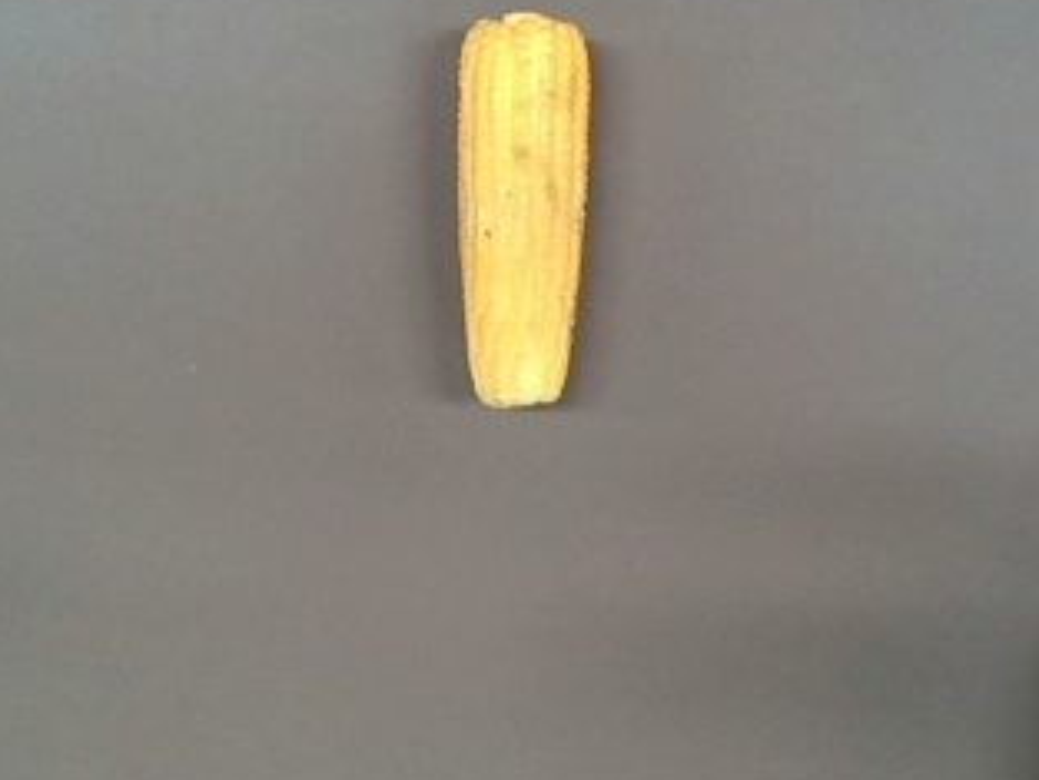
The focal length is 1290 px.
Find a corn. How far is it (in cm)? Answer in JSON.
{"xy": [526, 61], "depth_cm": 49.1}
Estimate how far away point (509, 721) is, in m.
0.58
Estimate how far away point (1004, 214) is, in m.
0.55
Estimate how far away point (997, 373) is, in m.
0.56
